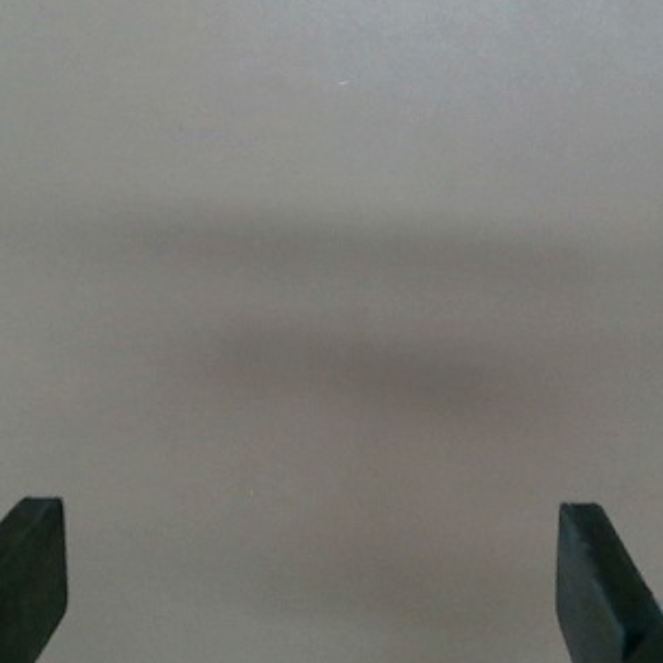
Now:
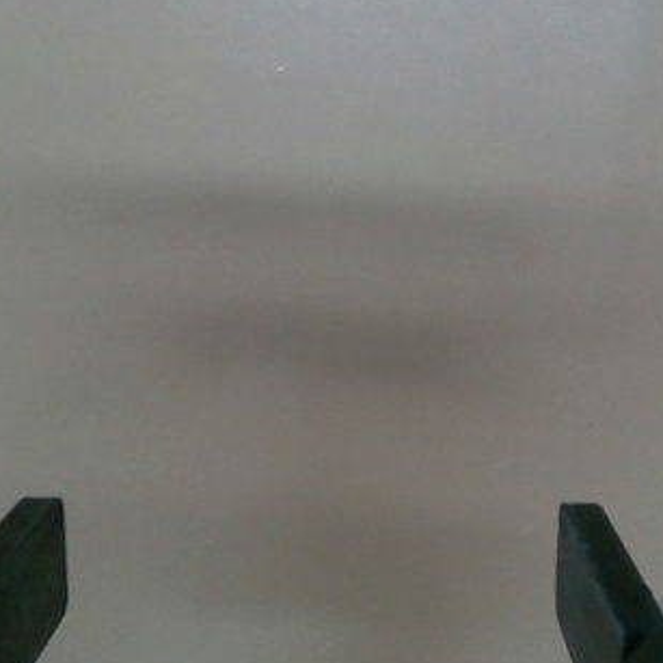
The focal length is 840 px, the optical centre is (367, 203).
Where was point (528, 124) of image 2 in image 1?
[581, 135]
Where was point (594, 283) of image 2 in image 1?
[648, 291]
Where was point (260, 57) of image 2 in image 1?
[323, 71]
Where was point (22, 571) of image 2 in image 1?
on the gripper
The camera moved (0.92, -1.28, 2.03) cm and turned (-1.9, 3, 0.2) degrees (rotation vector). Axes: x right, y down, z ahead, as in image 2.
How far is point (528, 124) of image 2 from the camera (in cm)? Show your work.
Match in image 1: (581, 135)
Lens distortion: small
Corrected for the turn = (581, 135) rotated by (1.9, -3, -0.2) degrees = (535, 107)
Disparity in y = 107 - 124 = -17 px
Pixels from centre = 107 - 203 = -96 px
Depth = (focal length * move down - pixels from centre * move ahead) / disparity = (840 * (-1.28) - (-96) * 2.03) / (-17) = (-1075.2 - (-194.88)) / (-17) = -880.32 / (-17) = 51.8 cm
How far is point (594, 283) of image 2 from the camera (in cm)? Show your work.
Match in image 1: (648, 291)
Lens distortion: small
Corrected for the turn = (648, 291) rotated by (1.9, -3, -0.2) degrees = (599, 261)
Disparity in y = 261 - 283 = -22 px
Pixels from centre = 261 - 203 = 58 px
Depth = (focal length * move down - pixels from centre * move ahead) / disparity = (840 * (-1.28) - 58 * 2.03) / (-22) = (-1075.2 - 117.74) / (-22) = -1192.94 / (-22) = 54.2 cm
